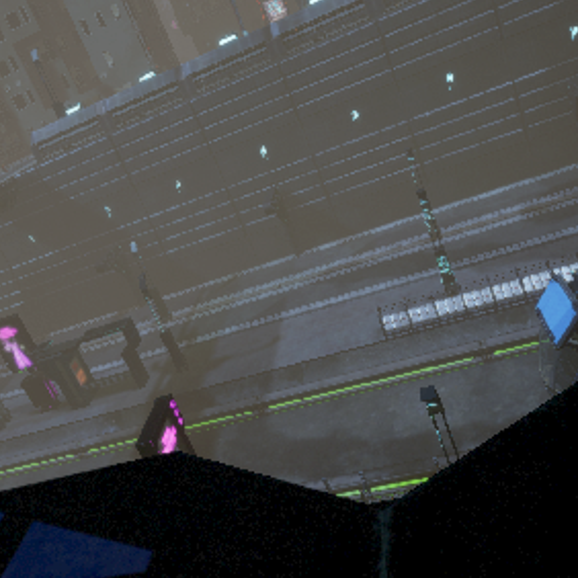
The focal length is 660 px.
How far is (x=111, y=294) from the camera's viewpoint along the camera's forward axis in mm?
47554

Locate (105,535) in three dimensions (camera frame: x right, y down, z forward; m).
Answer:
(-0.38, 0.51, 1.31)

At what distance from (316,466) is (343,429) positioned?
2.24 metres

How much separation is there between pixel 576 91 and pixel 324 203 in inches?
596

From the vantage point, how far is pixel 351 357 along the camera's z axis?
30.8 meters

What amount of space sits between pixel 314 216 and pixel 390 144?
656 cm

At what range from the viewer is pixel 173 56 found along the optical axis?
61723mm

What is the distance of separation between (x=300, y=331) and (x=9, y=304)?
26339 mm

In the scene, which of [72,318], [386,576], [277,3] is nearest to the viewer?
[386,576]

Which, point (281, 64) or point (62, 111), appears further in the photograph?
point (62, 111)

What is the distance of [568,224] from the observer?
34.3m

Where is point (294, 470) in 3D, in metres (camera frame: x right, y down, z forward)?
(0.04, 7.21, 26.12)

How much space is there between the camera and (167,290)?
154ft

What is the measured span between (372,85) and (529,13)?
892 cm

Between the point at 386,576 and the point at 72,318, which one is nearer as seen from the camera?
the point at 386,576

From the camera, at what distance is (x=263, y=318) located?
122 feet

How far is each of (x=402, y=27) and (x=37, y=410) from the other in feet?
100

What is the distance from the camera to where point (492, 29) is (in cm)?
3819

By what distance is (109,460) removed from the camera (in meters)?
31.5

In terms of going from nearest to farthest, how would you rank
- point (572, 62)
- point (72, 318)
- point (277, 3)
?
point (572, 62) → point (72, 318) → point (277, 3)

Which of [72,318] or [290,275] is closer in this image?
[290,275]

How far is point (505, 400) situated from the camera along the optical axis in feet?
84.3

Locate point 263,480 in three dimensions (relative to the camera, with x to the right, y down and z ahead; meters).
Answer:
(-0.06, 0.38, 1.30)
